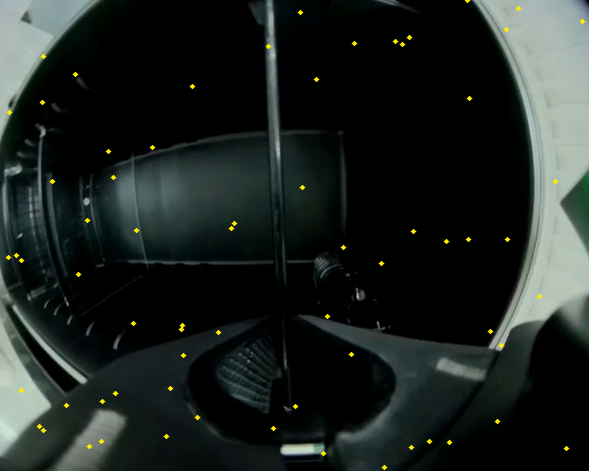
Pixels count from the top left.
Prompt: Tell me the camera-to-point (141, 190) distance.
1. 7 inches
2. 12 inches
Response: 2. 12 inches

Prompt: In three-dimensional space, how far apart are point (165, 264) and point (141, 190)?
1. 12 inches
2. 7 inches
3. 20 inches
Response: 2. 7 inches

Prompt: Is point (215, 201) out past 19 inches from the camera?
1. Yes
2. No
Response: 2. No

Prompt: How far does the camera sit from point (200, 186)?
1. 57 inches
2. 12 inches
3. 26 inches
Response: 2. 12 inches

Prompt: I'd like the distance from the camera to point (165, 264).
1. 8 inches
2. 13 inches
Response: 2. 13 inches

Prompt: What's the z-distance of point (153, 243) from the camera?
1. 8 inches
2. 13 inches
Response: 2. 13 inches

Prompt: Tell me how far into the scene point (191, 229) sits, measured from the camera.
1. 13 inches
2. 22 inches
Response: 1. 13 inches

